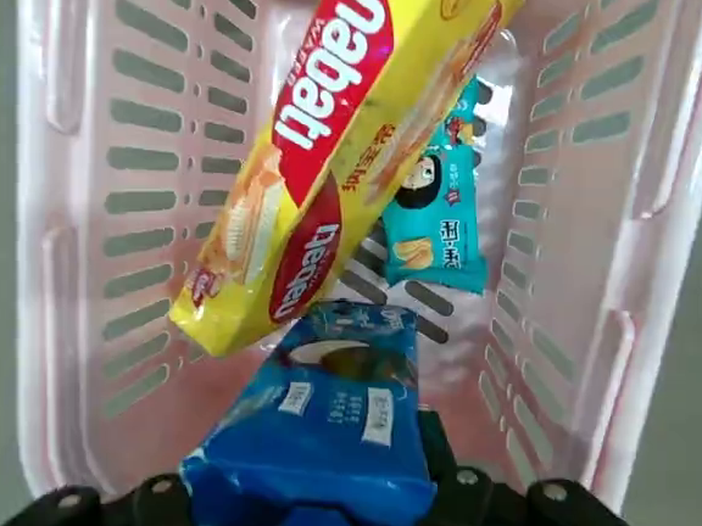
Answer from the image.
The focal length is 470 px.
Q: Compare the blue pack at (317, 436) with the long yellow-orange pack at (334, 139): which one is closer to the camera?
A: blue pack
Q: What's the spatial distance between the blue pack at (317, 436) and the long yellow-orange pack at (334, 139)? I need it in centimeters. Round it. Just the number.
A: 10
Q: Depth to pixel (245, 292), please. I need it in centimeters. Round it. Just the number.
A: 20
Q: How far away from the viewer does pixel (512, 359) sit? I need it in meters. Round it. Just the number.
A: 0.23
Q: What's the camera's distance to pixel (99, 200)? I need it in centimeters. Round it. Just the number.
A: 17
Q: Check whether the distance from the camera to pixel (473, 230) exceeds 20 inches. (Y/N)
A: N
